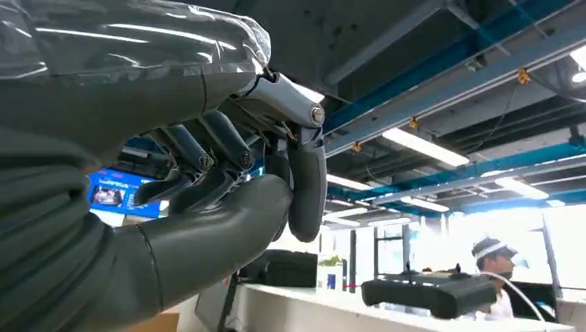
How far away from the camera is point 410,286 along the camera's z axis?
0.461 metres

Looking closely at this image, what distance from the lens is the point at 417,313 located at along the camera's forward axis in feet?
1.486

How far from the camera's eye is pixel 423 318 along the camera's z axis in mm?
433
